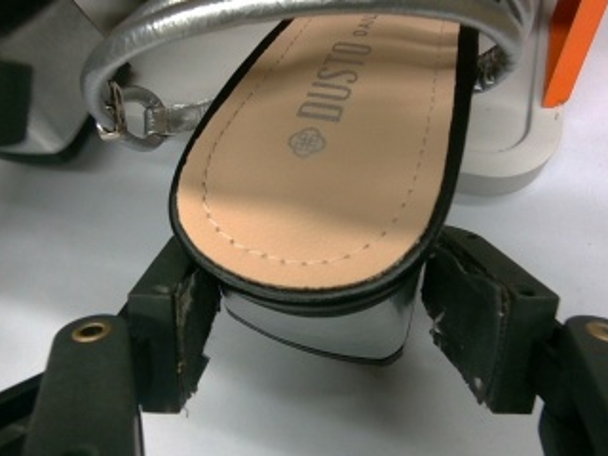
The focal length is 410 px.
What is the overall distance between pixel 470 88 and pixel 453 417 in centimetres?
8.6

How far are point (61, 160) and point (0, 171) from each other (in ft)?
0.12

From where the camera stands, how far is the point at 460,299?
0.08 m

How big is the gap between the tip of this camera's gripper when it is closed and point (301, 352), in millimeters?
34

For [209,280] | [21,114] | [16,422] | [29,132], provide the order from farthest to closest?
[29,132] > [21,114] > [209,280] > [16,422]

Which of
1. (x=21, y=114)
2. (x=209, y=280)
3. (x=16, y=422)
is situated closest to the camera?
(x=16, y=422)

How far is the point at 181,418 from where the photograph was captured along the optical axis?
0.12 metres

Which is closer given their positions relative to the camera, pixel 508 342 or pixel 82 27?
pixel 508 342

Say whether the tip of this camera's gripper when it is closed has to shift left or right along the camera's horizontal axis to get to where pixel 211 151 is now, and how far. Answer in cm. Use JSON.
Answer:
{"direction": "left", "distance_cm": 2.3}

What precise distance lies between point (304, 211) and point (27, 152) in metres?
0.13

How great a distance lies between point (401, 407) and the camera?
0.383 ft

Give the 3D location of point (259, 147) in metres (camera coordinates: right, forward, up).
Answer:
(-0.009, 0.083, 0.016)

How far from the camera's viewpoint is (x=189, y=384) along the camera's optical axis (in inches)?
2.91

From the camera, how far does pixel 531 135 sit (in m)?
0.13

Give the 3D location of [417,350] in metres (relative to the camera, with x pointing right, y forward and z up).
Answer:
(0.033, 0.122, -0.036)

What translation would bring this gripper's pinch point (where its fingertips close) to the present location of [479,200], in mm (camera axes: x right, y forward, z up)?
(54, 26, 16)

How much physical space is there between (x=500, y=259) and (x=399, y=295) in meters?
0.02

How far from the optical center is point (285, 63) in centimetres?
9.6

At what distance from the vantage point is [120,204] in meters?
0.15

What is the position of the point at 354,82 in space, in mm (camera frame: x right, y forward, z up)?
(11, 89, 31)

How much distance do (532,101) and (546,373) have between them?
0.341 ft

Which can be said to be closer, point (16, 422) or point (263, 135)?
point (16, 422)

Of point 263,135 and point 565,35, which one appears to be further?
point 565,35

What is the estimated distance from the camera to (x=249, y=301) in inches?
2.90

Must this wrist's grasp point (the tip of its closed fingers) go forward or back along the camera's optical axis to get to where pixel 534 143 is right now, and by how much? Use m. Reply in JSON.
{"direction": "forward", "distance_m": 0.020}

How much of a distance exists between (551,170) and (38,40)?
170 mm

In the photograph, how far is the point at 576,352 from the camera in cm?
6.2
